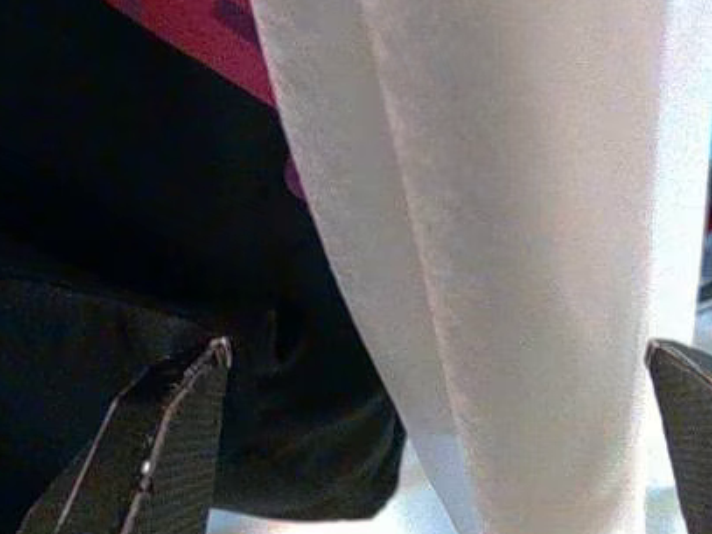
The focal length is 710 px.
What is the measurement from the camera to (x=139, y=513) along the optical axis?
7.5 centimetres

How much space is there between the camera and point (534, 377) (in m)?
0.102

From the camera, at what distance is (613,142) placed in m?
0.083

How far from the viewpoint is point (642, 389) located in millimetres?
111

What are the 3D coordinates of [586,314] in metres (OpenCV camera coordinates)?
(0.031, 0.006, 0.095)

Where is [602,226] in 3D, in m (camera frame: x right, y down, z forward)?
(0.031, -0.005, 0.088)

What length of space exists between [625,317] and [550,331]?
12 mm

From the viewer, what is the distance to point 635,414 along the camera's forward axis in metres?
0.112

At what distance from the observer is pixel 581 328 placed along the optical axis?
0.316ft

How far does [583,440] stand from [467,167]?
0.053 meters

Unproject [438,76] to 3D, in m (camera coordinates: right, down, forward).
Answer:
(0.009, -0.020, 0.076)

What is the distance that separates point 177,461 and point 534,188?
5.3cm

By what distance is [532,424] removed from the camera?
0.108m

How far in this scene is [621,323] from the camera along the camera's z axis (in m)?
0.099

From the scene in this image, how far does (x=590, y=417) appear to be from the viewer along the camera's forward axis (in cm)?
10.7

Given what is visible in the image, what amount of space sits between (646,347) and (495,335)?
0.028 m
